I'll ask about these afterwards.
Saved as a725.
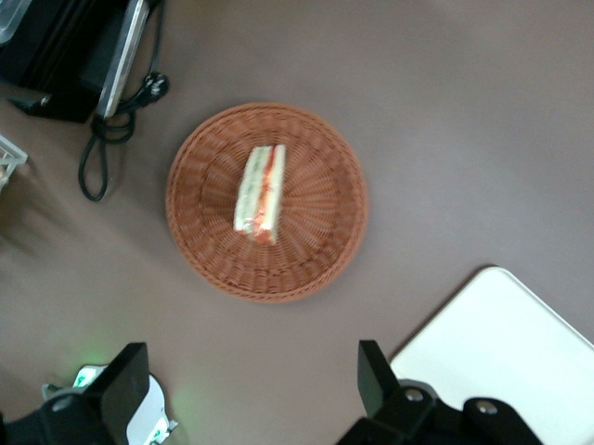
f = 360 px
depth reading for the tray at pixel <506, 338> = 60.0 centimeters.
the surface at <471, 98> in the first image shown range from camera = 53.3 centimeters.
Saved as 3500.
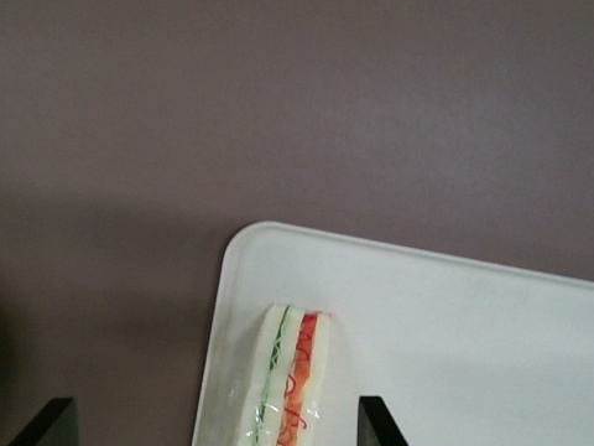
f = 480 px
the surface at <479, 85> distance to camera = 35.3 centimeters.
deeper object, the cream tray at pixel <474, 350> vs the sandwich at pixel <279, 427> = The cream tray.
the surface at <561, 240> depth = 36.5 centimeters.
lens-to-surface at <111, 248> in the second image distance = 35.9 centimeters.
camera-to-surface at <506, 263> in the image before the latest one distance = 57.8 centimeters.
